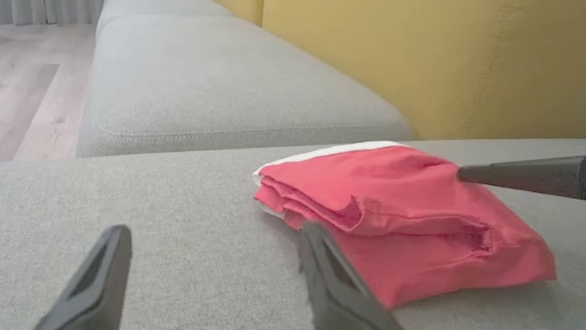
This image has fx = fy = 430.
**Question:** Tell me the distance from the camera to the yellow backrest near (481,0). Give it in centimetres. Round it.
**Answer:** 72

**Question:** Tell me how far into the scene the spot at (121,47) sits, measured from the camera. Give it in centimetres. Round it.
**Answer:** 101

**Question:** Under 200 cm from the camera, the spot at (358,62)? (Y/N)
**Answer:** Y

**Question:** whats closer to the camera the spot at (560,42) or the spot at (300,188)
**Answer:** spot at (300,188)

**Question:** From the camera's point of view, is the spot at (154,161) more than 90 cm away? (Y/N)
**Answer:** N

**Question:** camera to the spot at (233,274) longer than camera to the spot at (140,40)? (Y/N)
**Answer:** N

